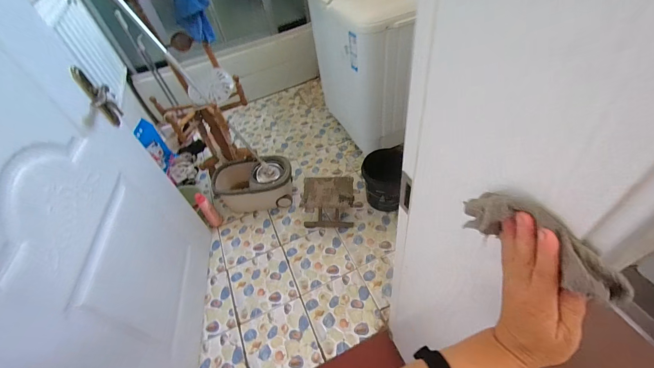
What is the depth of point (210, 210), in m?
1.659
